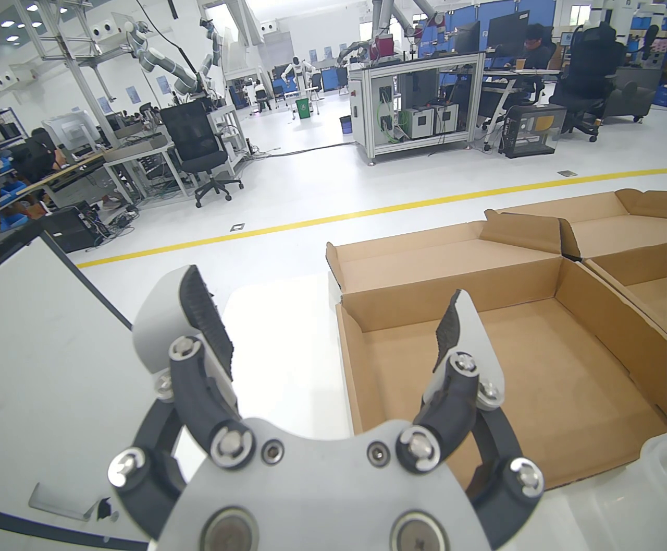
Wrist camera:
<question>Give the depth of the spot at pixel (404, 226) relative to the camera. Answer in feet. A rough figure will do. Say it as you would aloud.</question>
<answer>Six feet.</answer>
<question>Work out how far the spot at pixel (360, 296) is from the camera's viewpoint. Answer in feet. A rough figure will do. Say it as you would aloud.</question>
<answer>One foot.</answer>
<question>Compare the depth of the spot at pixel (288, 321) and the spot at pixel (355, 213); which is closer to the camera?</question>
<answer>The spot at pixel (288, 321).</answer>
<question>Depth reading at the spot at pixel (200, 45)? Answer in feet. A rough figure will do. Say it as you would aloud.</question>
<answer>Thirteen feet.</answer>
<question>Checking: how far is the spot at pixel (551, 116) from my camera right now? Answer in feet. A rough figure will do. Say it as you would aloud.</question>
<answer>Seven feet.</answer>
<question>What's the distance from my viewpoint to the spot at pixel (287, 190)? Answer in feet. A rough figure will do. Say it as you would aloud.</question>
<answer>Nine feet.</answer>
